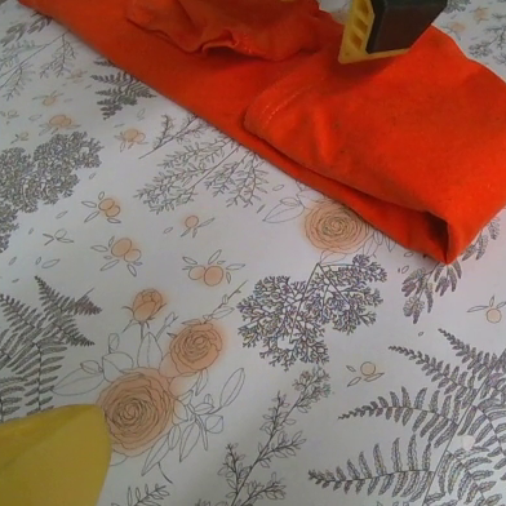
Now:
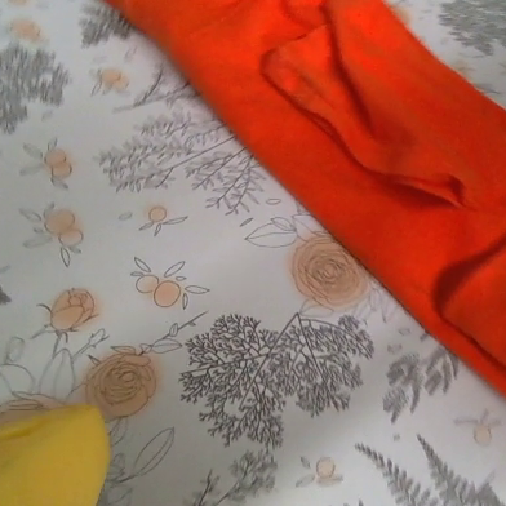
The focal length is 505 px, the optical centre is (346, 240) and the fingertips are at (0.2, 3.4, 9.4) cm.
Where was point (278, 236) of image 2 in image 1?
[288, 212]
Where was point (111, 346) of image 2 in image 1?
[182, 322]
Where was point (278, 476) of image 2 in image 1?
[332, 383]
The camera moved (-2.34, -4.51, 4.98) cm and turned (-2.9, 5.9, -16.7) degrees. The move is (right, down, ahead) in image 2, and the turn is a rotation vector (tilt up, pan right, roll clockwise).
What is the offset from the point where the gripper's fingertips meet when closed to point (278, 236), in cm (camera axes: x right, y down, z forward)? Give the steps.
In image 1: (288, 212)
Lens distortion: small
Corrected for the turn = (288, 212) rotated by (2.9, -5.9, 16.7) degrees = (249, 162)
Parallax in y = 162 - 236 = -74 px
Pixels from centre = 162 - 240 = -78 px
Depth = (focal length * move down - pixels from centre * move ahead) / parallax = (505 * (-4.51) - (-78) * 4.98) / (-74) = (-2277.55 - (-388.44)) / (-74) = -1889.11 / (-74) = 25.5 cm
Right of the camera = (x - centre x) * depth / focal length = (278 - 346) * 25.5 / 505 = -3.4 cm
Down from the camera = (y - centre y) * depth / focal length = (236 - 240) * 25.5 / 505 = -0.2 cm
Offset = (right, down, depth) - fingertips = (-3.4, -0.2, 25.5) - (0.2, 3.4, 9.4) = (-3.6, -3.6, 16.1) cm
Is that point where the fingertips would close? no
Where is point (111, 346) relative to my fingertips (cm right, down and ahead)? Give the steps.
In image 1: (182, 322)
Lens distortion: small
Corrected for the turn = (182, 322) rotated by (2.9, -5.9, 16.7) degrees = (110, 239)
Parallax in y = 239 - 346 = -107 px
Pixels from centre = 239 - 240 = -1 px
Depth = (focal length * move down - pixels from centre * move ahead) / parallax = (505 * (-4.51) - (-1) * 4.98) / (-107) = (-2277.55 - (-4.98)) / (-107) = -2272.57 / (-107) = 21.2 cm
Right of the camera = (x - centre x) * depth / focal length = (111 - 346) * 21.2 / 505 = -9.9 cm
Down from the camera = (y - centre y) * depth / focal length = (346 - 240) * 21.2 / 505 = 4.4 cm
Offset = (right, down, depth) - fingertips = (-9.9, 4.4, 21.2) - (0.2, 3.4, 9.4) = (-10.1, 1.0, 11.8) cm
Is that point where the fingertips would close? no
